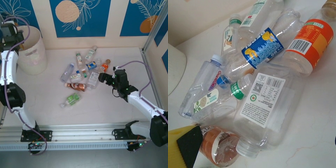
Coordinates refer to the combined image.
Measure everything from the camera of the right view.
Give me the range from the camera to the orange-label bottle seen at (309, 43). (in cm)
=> 21.7
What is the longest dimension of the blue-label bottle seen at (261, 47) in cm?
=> 20.1
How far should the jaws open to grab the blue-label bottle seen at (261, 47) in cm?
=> 5.3
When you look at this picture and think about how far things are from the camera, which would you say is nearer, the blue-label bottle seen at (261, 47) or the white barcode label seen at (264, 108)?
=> white barcode label
